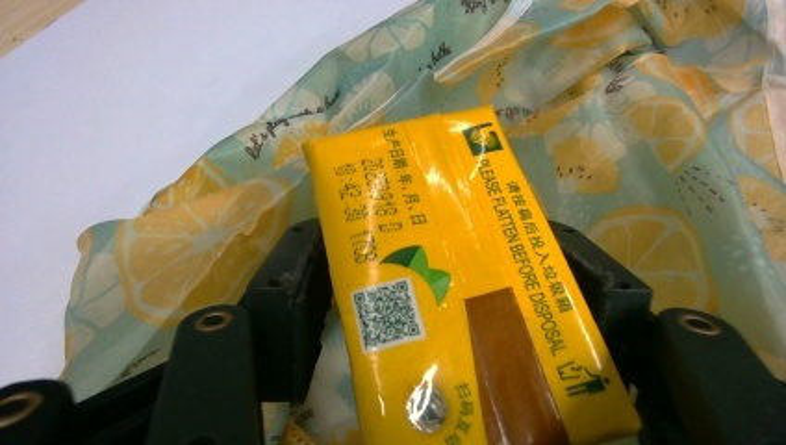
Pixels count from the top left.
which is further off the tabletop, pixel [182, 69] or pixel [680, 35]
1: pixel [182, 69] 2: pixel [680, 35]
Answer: 2
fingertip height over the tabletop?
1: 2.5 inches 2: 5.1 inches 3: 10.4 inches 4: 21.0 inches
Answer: 1
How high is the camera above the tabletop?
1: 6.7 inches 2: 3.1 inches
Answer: 1
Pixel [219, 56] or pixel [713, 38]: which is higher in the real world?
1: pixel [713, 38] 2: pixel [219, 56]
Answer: 1
